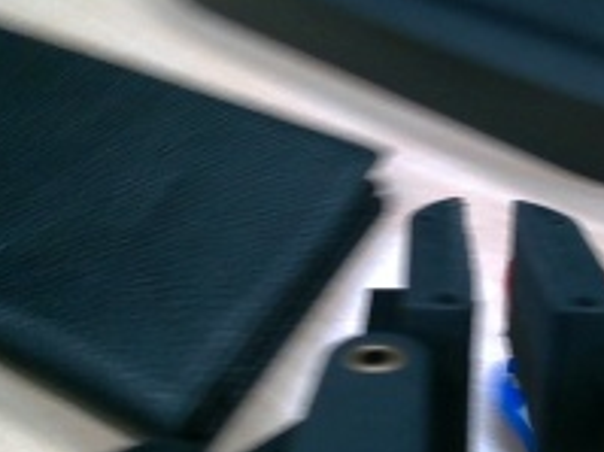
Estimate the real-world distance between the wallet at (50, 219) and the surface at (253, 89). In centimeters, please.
8.5
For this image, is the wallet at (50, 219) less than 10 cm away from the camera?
No.
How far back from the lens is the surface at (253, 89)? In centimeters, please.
23.5
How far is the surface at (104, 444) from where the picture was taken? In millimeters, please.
155
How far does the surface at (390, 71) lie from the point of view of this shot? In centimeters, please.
21.5
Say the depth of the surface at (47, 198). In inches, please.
7.3
